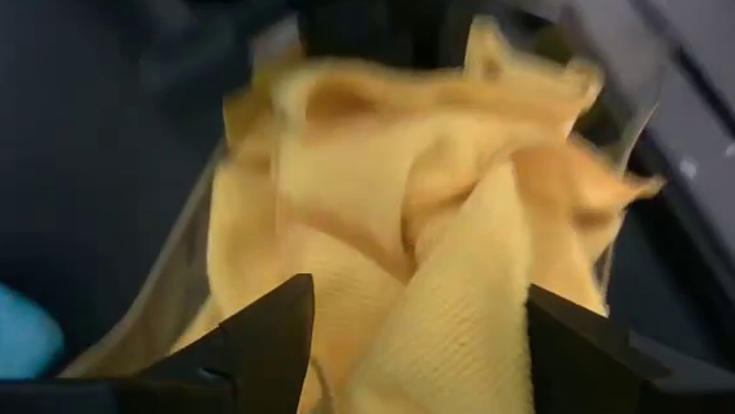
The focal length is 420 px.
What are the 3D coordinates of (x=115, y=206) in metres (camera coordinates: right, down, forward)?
(-0.150, 0.000, 0.251)

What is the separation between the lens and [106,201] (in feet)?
0.824

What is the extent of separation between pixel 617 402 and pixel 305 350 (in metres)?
0.060

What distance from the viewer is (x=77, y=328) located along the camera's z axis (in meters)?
0.223

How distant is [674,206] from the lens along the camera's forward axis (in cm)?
26.2

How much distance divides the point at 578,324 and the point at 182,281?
213 millimetres

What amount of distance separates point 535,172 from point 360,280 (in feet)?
0.189

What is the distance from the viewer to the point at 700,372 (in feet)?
0.199

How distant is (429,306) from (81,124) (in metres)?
0.270

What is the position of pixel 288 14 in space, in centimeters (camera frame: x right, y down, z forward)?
(-2.8, -6.7, 15.0)

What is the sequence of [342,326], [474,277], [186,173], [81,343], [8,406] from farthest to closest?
[186,173] > [81,343] > [342,326] > [474,277] > [8,406]

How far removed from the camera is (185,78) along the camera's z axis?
140mm

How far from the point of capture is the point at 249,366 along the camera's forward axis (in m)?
0.062

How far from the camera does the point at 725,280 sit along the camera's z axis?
0.250 m

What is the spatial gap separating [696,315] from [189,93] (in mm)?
291

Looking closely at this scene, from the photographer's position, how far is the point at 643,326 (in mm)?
238

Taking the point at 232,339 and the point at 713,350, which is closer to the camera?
the point at 232,339

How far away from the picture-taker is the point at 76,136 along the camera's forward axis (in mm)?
263

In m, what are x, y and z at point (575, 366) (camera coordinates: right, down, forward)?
(0.037, 0.028, 0.073)

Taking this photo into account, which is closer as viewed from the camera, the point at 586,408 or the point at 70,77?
the point at 586,408

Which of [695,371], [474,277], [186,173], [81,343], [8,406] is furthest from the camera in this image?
[186,173]

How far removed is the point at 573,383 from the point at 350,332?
2.41 inches

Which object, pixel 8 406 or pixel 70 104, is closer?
pixel 8 406
